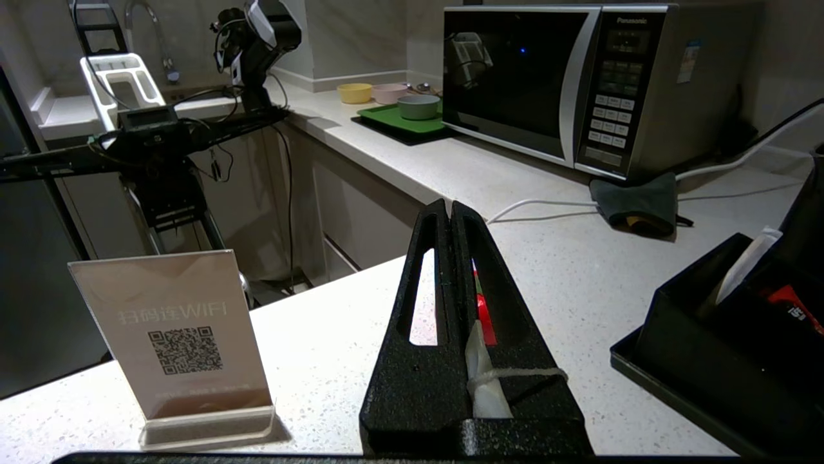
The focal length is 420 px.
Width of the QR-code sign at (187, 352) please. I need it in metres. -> 0.043 m.
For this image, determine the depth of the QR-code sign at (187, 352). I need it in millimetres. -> 301 mm.
